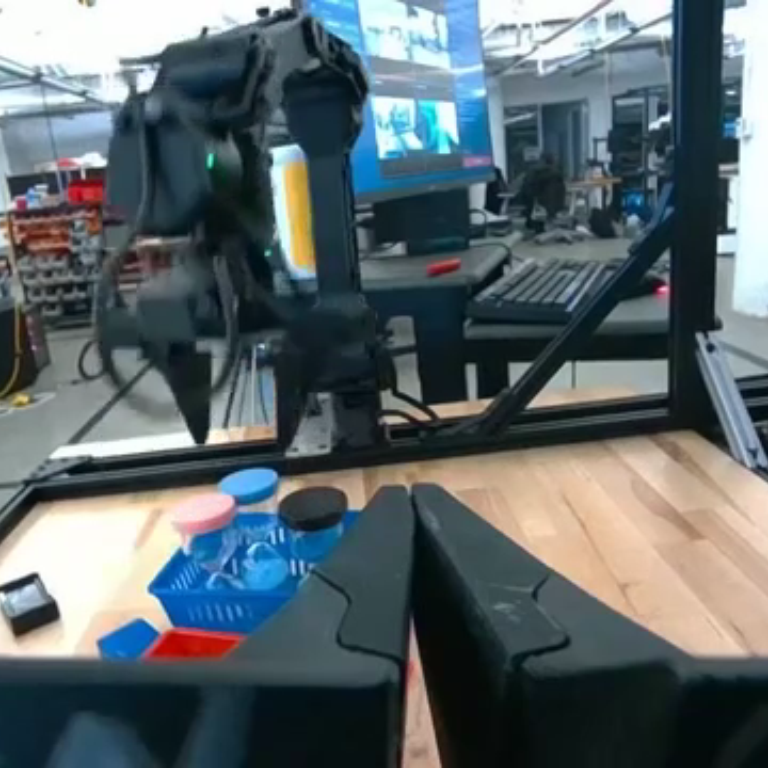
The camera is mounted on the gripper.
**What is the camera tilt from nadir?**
72°

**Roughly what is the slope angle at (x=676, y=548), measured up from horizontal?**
0°

